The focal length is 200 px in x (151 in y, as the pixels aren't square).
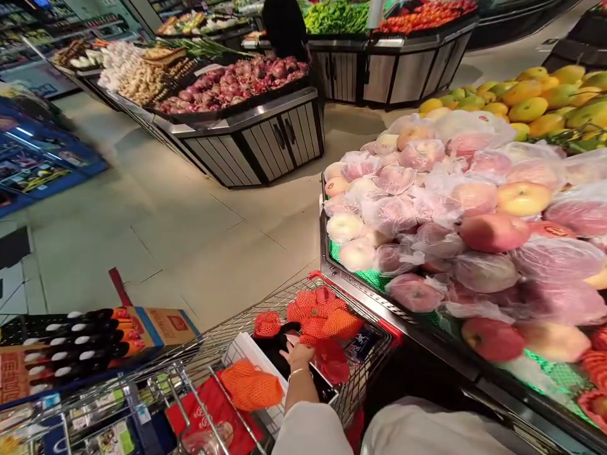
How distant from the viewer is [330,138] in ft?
7.355

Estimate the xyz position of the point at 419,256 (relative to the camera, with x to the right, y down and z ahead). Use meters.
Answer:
(0.210, 0.070, 0.345)

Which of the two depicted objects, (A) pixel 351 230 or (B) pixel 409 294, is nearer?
(B) pixel 409 294

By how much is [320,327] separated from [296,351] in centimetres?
17.1

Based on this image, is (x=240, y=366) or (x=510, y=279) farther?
(x=240, y=366)

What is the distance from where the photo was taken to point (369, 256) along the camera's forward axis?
41.0 centimetres

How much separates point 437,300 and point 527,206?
0.260 metres

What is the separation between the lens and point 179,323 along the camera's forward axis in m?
1.281

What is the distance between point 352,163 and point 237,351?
813 millimetres

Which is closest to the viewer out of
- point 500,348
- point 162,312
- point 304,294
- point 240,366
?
point 500,348

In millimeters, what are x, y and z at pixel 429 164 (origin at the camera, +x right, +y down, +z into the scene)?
(284, -188, 431)

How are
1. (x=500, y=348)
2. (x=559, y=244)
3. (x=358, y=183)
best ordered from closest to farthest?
1. (x=559, y=244)
2. (x=500, y=348)
3. (x=358, y=183)

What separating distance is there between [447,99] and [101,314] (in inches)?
77.71

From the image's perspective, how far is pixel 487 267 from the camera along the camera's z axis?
0.916 feet

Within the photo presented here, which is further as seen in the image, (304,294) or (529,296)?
(304,294)

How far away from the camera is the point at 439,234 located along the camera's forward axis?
0.335 meters

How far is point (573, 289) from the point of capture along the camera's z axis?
0.254 meters

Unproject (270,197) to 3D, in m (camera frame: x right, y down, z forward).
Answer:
(-0.312, -0.384, 1.971)

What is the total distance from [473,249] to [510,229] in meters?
0.063

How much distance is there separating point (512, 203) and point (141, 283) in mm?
2316

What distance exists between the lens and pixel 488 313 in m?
0.286

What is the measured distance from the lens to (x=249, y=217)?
1.916 m

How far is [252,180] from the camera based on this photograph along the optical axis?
1950 mm
